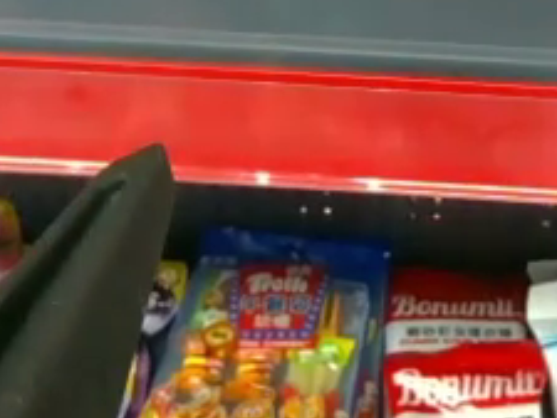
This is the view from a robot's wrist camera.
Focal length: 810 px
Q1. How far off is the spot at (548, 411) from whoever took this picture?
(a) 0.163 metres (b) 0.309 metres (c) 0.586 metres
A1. (c)

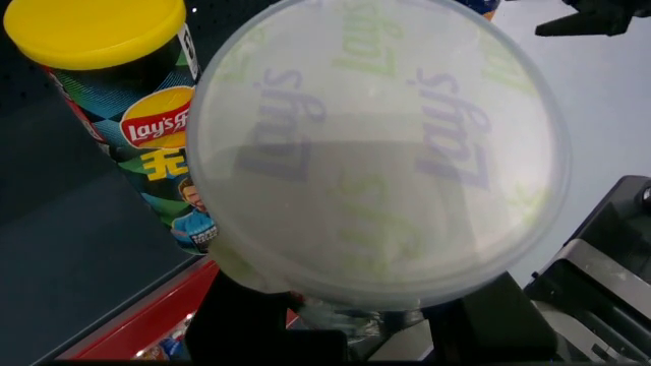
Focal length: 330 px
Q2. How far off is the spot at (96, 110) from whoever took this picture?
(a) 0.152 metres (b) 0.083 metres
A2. (a)

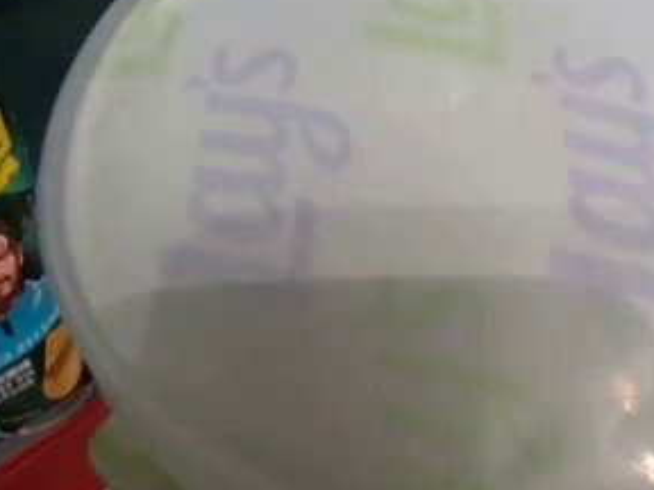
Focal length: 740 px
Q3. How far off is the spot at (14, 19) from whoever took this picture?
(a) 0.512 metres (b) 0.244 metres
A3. (a)

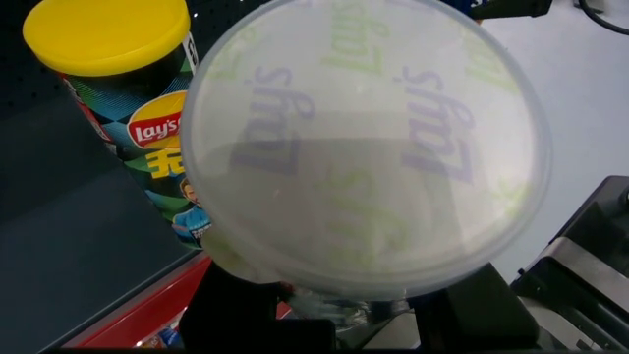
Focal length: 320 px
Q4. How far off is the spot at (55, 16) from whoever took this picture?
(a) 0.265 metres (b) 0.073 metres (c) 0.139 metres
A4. (c)

